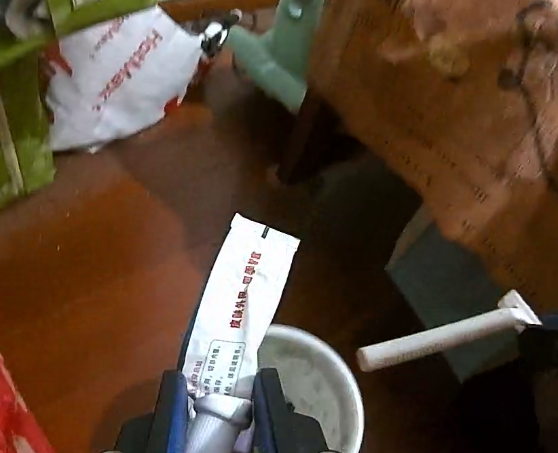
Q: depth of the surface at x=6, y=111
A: 46.6 centimeters
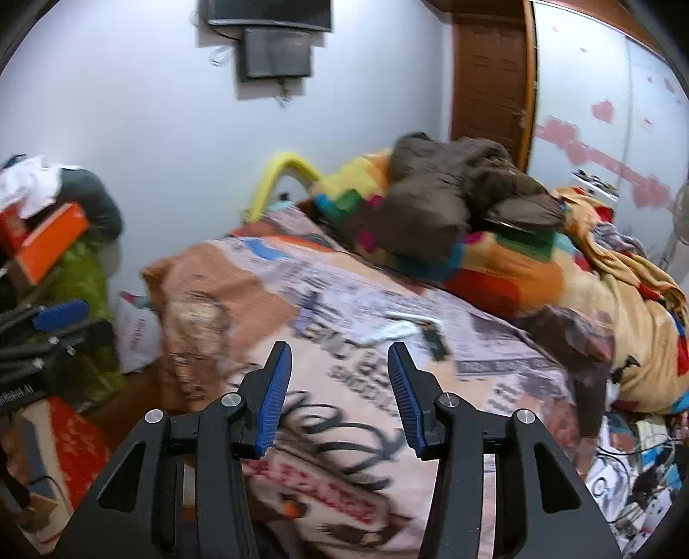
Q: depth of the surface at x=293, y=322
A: 44.0 centimeters
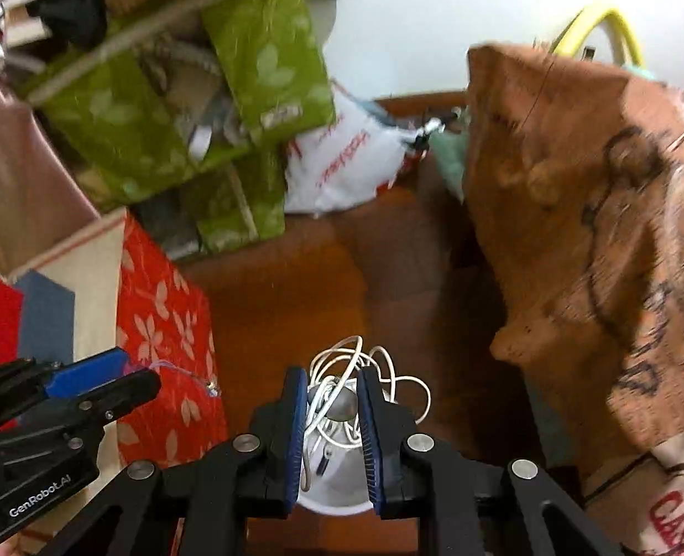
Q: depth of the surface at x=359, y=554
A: 45.3 centimeters
